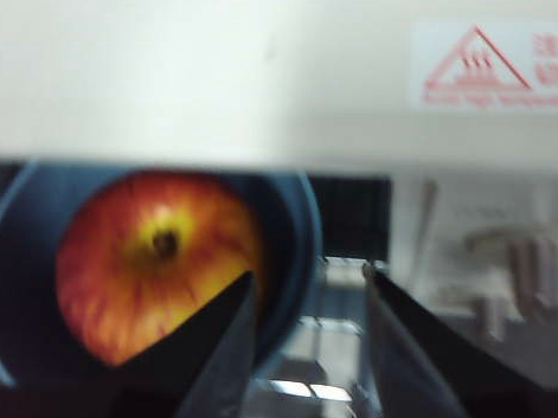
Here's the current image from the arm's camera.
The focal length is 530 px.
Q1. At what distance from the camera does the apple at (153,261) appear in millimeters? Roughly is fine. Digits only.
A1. 176

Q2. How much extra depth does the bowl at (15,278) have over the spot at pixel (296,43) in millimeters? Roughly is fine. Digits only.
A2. 82

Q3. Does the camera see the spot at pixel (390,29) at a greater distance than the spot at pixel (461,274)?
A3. No

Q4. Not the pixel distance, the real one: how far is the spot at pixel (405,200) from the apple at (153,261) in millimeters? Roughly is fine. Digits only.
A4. 88

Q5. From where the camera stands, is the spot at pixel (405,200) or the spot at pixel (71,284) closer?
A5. spot at pixel (405,200)

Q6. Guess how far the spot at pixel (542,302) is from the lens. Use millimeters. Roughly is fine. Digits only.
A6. 132

